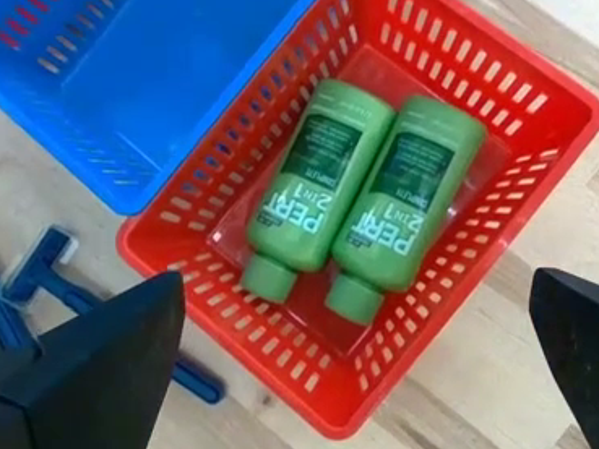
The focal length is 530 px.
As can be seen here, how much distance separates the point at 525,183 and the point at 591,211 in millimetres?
58

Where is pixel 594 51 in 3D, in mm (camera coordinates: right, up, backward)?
(136, 80, -234)

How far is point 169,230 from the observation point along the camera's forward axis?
222 mm

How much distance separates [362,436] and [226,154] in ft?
0.452

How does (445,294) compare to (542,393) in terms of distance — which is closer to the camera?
(445,294)

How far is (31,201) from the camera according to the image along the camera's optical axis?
10.61 inches

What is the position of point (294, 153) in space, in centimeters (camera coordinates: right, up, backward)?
(-0.2, 3.0, -22.5)

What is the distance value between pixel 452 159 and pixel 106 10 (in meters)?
0.181

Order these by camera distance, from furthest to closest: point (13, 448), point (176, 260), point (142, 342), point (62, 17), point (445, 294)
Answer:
point (62, 17) > point (176, 260) > point (445, 294) > point (142, 342) > point (13, 448)

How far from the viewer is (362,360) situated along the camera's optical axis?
0.725 feet

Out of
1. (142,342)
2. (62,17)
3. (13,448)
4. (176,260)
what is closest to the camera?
(13,448)

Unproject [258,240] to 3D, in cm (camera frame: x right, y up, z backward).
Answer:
(-1.7, -0.7, -22.5)

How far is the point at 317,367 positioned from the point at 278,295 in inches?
1.31

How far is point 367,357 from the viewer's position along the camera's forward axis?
217 millimetres

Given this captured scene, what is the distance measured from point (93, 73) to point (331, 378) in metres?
0.186

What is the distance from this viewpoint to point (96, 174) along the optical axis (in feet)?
0.671

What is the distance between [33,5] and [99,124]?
0.188 ft

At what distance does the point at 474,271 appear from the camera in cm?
18.1

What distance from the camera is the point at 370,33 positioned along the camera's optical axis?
9.35 inches

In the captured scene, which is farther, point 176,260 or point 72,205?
point 72,205

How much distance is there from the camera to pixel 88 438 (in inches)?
2.88

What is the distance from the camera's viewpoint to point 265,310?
233 millimetres

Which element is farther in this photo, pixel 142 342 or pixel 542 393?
pixel 542 393
